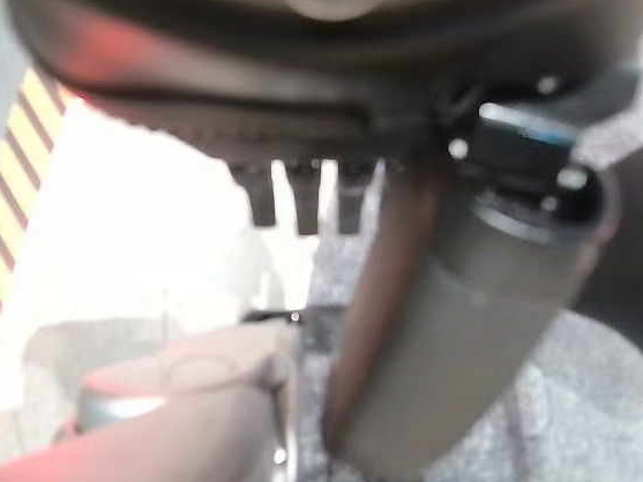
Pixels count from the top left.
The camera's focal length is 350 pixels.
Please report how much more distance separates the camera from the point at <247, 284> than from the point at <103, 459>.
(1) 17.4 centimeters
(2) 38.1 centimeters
(2)
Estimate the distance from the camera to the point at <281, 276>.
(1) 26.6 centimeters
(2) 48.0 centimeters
(2)
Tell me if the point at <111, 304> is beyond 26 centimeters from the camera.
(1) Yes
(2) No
(1)
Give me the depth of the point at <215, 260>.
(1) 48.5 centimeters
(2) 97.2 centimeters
(1)
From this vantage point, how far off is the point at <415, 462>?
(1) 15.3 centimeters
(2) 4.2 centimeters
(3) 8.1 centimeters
(3)
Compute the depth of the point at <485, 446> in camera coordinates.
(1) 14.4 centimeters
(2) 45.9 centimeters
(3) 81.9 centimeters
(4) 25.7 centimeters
(2)
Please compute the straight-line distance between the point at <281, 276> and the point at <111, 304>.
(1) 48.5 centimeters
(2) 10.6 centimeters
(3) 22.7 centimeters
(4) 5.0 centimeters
(3)
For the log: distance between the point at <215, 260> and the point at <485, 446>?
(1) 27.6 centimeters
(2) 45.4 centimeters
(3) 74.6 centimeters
(2)
